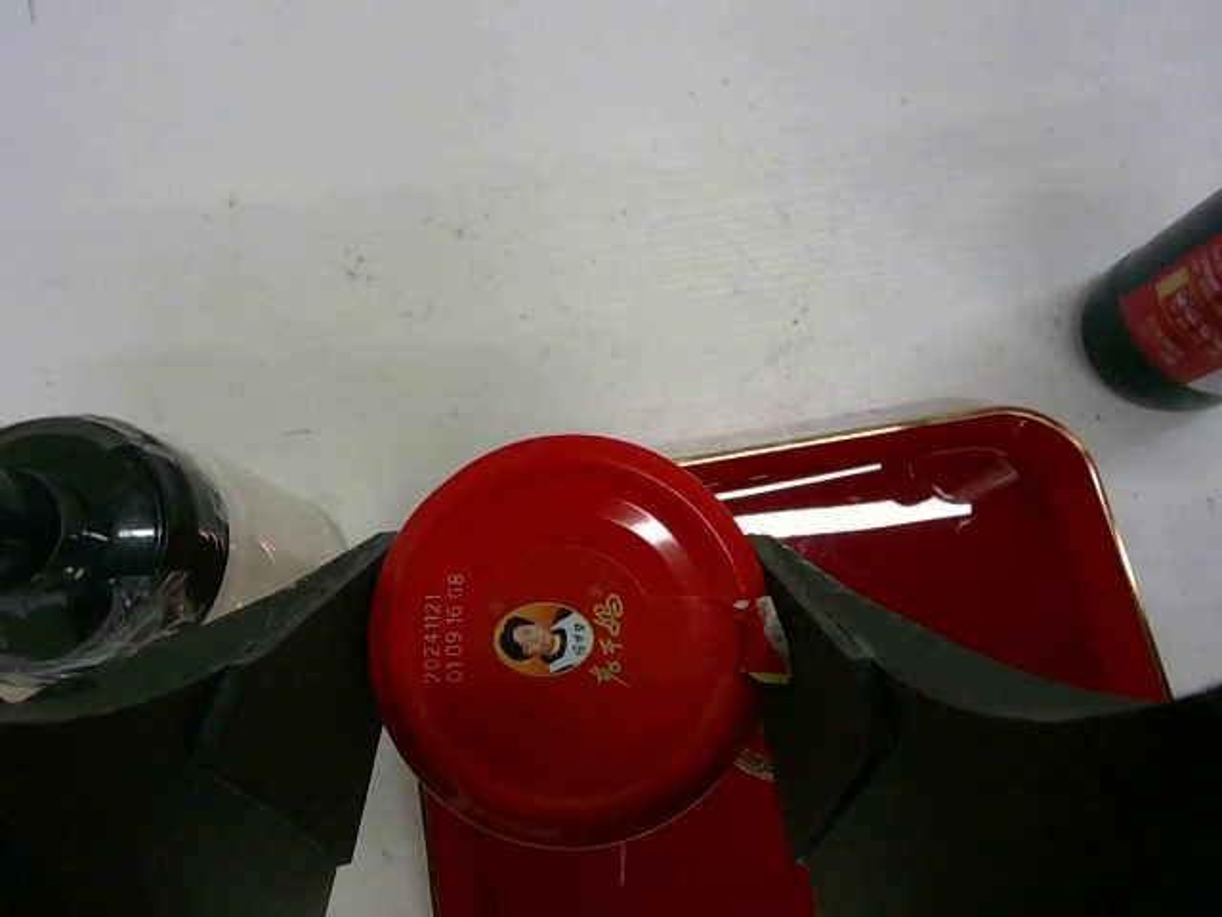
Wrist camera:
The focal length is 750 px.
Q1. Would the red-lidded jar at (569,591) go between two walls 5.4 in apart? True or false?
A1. True.

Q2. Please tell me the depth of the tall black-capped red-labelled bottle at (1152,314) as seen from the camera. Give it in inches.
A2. About 9.8 in.

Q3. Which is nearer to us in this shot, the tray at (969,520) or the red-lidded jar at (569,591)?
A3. The red-lidded jar.

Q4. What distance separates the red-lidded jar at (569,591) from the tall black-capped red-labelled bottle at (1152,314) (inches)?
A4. About 9.7 in.

